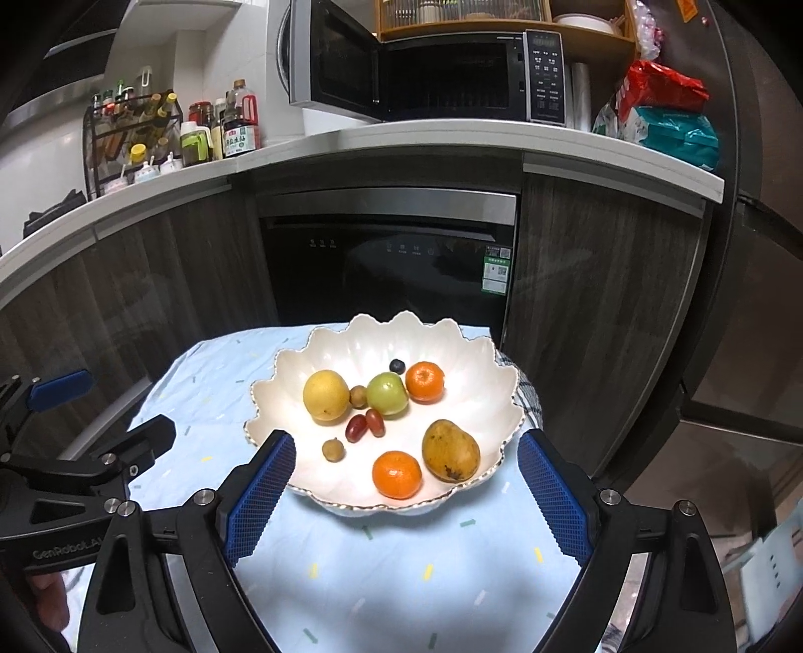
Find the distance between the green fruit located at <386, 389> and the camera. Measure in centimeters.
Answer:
It's 33.3 cm away.
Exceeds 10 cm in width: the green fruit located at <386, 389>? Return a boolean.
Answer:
False
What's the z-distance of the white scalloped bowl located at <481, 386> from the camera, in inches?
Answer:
13.9 in.
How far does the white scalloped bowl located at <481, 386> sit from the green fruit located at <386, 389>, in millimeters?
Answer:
Somewhere around 110 mm.
